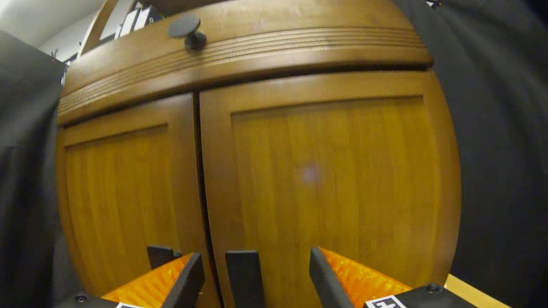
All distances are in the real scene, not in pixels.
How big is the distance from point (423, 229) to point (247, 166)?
8.21 inches

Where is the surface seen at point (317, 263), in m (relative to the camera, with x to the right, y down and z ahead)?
(0.029, 0.077, 0.123)

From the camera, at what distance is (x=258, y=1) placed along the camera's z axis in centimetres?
23.7

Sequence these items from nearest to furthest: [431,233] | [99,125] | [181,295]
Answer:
1. [181,295]
2. [431,233]
3. [99,125]

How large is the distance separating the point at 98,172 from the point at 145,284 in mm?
234

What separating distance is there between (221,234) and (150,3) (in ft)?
2.556

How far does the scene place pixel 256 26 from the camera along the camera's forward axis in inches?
9.06

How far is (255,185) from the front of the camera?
21.0 cm

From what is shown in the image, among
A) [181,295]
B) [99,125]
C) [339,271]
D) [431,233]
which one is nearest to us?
[181,295]

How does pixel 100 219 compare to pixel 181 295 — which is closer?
pixel 181 295

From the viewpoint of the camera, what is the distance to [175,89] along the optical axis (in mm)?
229

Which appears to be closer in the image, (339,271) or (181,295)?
(181,295)

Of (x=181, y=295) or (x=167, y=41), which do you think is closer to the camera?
(x=181, y=295)

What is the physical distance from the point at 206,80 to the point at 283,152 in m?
0.122

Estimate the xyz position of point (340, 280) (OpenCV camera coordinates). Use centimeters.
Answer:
(3.7, 7.5, 9.8)

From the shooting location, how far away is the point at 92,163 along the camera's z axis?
238 mm

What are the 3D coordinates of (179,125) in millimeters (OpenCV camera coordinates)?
(-100, -35, 224)

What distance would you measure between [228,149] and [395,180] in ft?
0.563

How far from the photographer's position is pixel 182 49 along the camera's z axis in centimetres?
23.6

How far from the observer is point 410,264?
0.191m

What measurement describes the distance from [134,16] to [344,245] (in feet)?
2.095

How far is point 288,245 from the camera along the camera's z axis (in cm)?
20.3

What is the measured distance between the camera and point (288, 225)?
20.5cm
